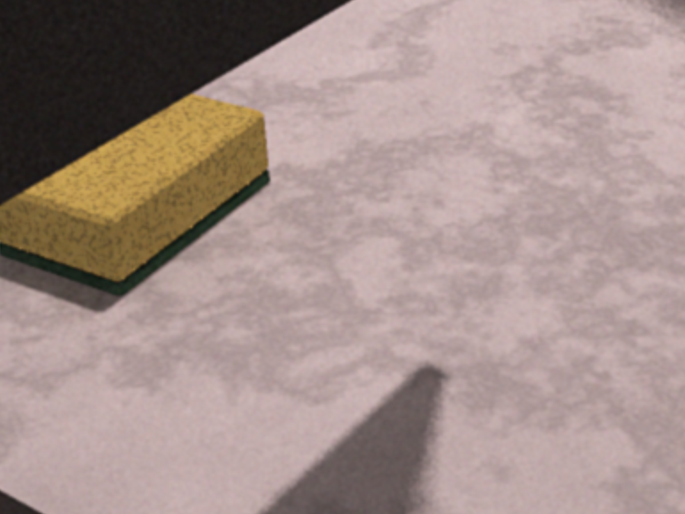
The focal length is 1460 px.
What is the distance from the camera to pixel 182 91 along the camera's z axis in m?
0.380

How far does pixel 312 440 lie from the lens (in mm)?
477

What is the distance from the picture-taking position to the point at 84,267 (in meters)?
0.555

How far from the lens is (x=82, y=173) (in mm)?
566

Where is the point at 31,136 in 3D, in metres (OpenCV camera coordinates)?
(-0.073, -0.028, 0.341)

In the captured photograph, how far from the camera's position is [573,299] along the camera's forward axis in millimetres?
535

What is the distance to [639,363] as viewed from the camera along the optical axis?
501mm

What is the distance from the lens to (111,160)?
0.573 m

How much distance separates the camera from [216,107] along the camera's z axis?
1.992ft

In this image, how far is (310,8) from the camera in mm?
415
